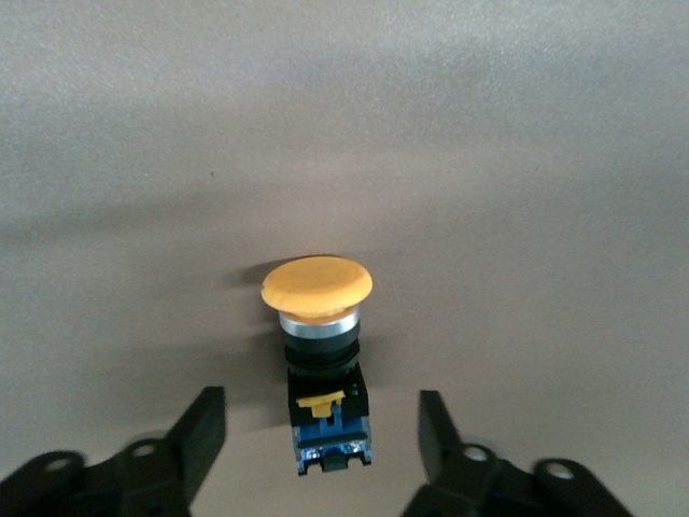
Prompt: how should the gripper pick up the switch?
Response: close the fingers gently around the black middle section so the plastic parts don't get damaged.

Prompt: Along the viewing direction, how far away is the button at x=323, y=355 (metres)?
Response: ~0.146 m

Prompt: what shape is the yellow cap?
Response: round, like a mushroom top

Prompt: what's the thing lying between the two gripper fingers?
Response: a push button switch

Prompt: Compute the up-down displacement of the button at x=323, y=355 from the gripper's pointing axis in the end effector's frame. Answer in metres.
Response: 0.031 m up

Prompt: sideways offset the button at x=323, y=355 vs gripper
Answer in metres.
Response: 0.002 m to the right

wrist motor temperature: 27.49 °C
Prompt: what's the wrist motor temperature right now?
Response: 27.49 °C

